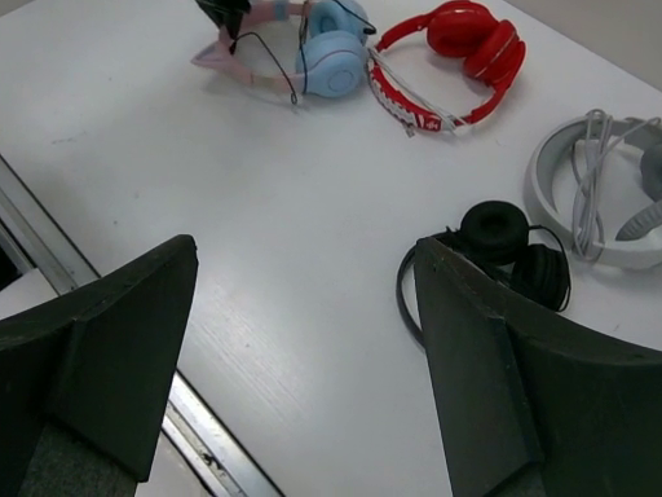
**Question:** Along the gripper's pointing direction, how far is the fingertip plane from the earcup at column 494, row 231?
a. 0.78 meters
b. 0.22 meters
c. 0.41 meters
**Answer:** b.

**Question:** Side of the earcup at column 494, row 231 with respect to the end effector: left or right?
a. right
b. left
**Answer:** a.

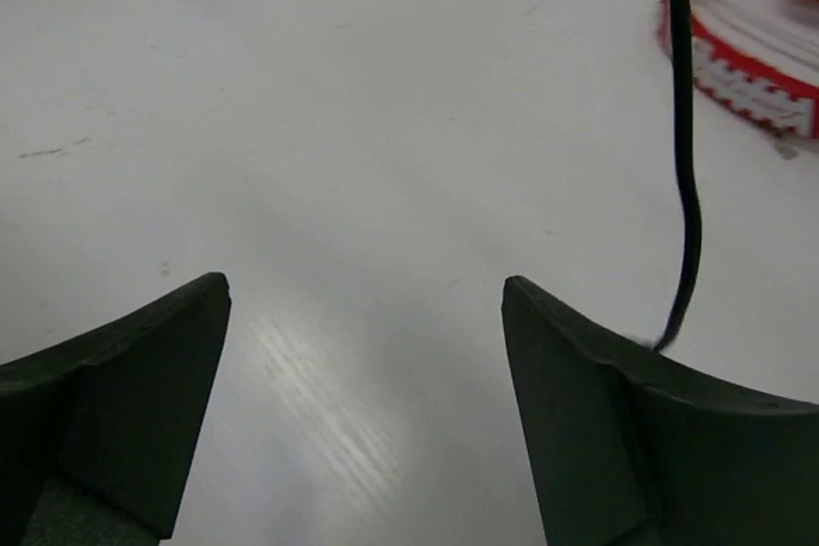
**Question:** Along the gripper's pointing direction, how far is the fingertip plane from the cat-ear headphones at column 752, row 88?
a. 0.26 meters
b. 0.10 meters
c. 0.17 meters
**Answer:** c.

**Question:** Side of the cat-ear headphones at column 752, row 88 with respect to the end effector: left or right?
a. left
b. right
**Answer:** b.

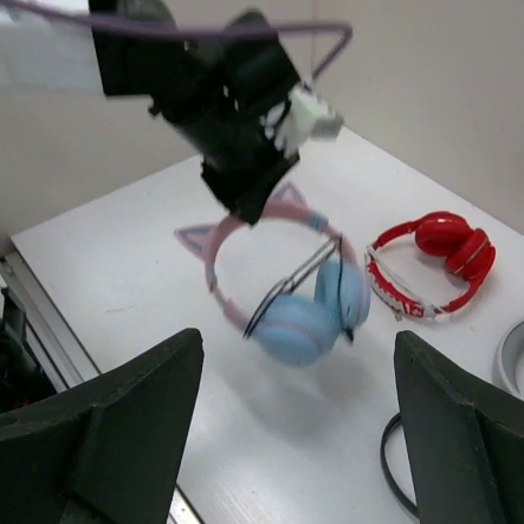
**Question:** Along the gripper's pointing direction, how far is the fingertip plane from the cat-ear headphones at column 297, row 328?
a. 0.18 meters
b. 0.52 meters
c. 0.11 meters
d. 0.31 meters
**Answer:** a.

